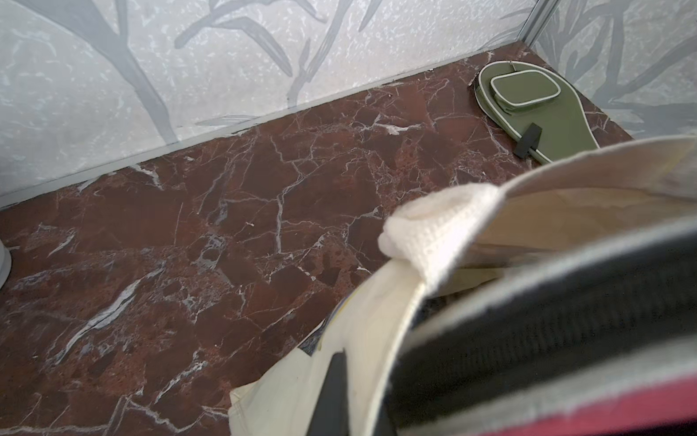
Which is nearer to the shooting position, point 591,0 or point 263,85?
point 263,85

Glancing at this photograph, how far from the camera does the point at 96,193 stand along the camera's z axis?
0.40 meters

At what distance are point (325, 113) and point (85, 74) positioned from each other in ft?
1.04

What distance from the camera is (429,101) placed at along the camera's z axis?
55.2 centimetres

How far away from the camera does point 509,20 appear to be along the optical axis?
65.2cm

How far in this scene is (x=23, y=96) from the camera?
0.34 m

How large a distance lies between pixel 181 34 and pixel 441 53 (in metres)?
0.51

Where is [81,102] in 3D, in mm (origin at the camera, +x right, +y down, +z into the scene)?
(-334, -136, 368)

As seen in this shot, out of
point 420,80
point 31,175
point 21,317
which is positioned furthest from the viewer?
point 420,80

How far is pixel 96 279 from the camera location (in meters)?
0.36

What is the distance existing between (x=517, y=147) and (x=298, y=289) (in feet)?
1.42

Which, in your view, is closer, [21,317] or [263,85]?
[21,317]

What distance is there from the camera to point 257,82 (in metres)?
0.47

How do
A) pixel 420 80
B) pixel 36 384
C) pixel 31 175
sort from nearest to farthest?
pixel 36 384 < pixel 31 175 < pixel 420 80

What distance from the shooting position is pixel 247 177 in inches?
17.27

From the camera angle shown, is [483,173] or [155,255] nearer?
[155,255]

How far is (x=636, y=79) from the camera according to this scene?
1.880 feet

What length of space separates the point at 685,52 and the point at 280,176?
731 mm

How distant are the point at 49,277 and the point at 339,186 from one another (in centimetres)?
36.4

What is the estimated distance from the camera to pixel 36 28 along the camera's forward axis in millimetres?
295

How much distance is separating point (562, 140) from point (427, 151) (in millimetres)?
250

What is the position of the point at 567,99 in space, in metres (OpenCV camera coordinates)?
(0.429, -0.217, 0.563)

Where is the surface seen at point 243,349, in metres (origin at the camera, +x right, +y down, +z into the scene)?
(-0.117, 0.136, 0.342)
